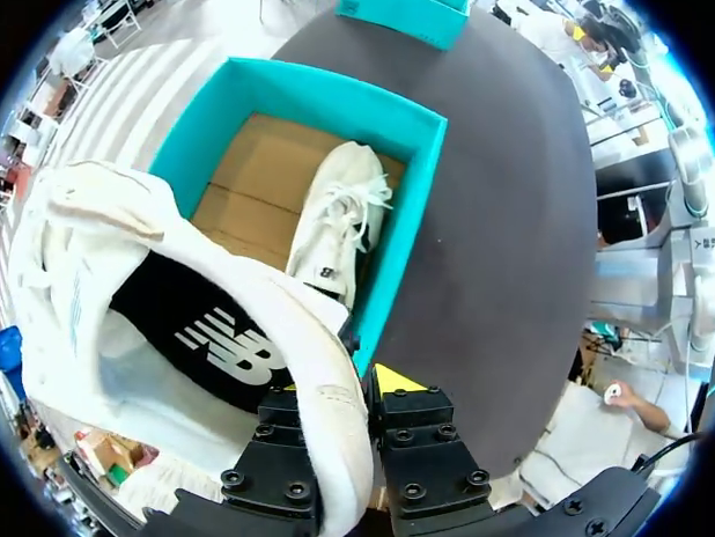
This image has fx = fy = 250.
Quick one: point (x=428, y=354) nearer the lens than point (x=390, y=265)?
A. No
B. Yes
A. No
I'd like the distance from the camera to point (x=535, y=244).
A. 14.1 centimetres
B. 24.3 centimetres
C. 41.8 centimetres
C. 41.8 centimetres
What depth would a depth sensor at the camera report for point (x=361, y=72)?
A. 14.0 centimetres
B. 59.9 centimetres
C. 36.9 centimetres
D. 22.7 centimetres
C. 36.9 centimetres
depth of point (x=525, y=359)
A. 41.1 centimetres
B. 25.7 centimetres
A. 41.1 centimetres
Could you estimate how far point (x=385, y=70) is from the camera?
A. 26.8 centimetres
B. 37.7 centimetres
B. 37.7 centimetres
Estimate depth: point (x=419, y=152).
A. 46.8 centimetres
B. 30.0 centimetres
B. 30.0 centimetres
